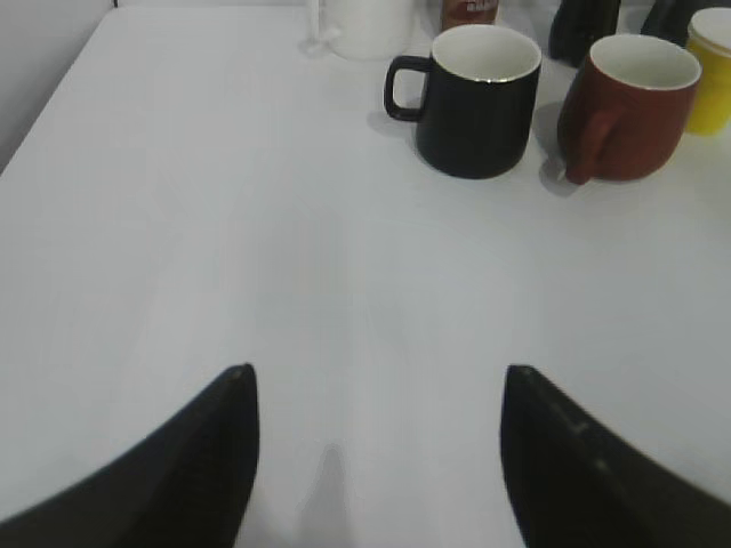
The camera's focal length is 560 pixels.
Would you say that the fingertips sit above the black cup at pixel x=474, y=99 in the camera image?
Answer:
No.
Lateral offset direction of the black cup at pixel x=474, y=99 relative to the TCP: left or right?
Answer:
Right.
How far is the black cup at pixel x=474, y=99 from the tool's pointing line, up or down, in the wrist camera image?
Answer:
Up 3.2 cm.
